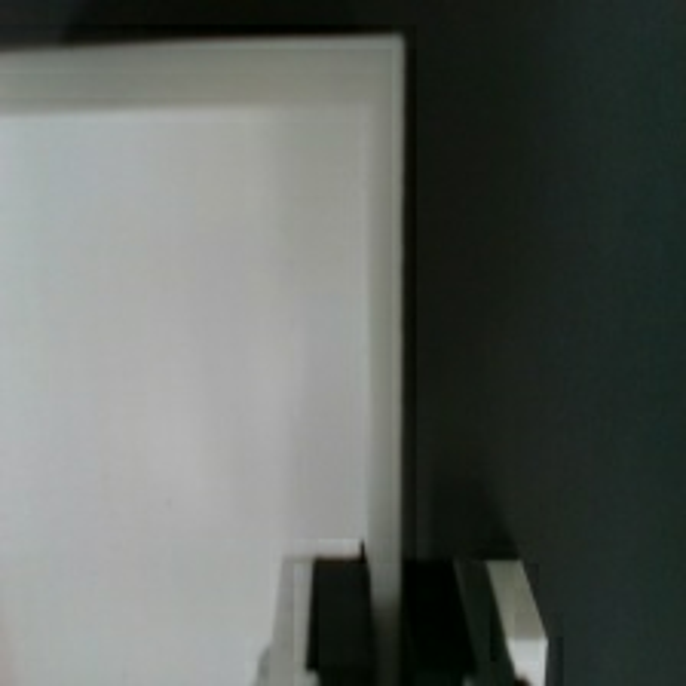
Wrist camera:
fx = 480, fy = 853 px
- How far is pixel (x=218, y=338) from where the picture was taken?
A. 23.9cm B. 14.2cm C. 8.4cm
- B
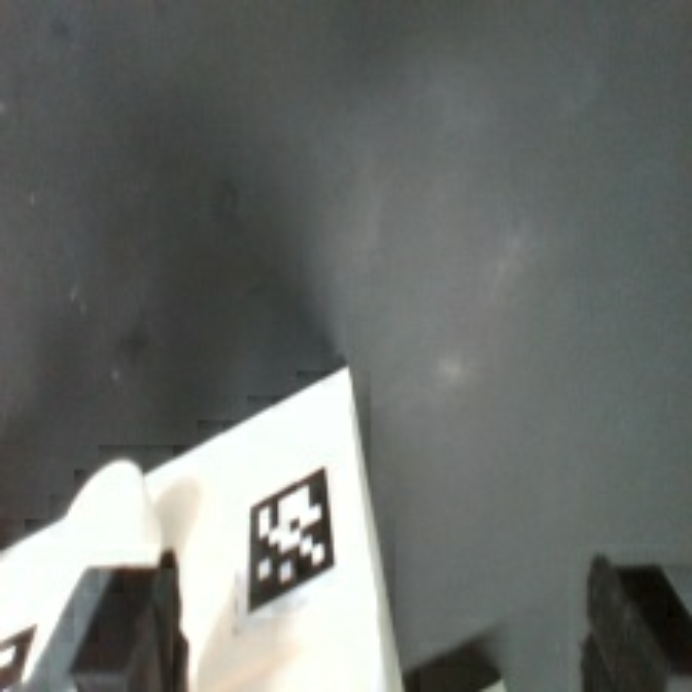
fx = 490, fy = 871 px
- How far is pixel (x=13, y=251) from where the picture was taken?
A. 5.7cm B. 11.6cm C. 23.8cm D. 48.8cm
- B
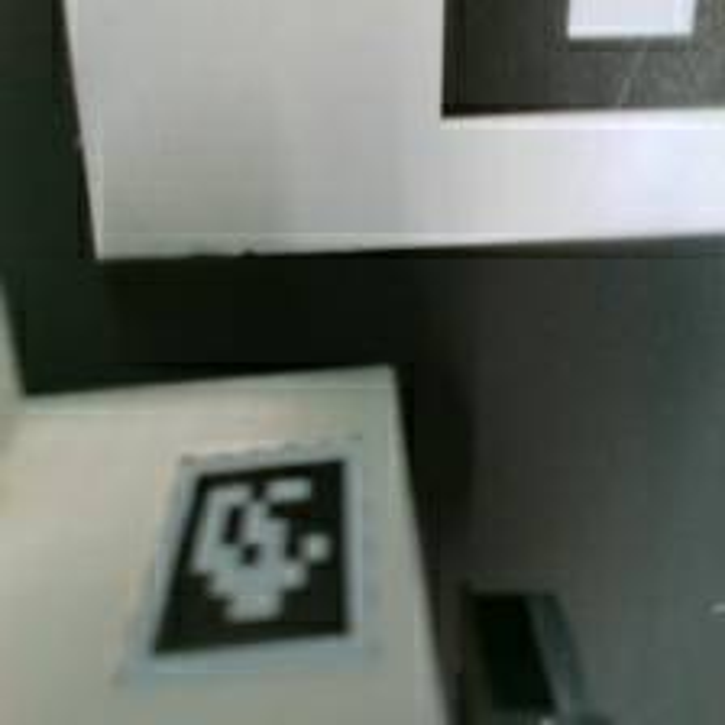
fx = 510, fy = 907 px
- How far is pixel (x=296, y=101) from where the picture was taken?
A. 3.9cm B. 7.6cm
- B
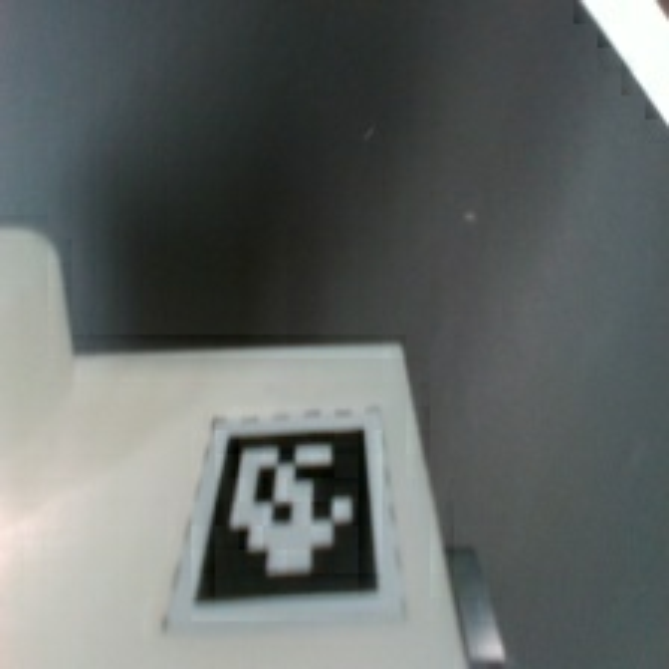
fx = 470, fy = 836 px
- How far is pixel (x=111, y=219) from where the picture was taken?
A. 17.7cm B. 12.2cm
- B
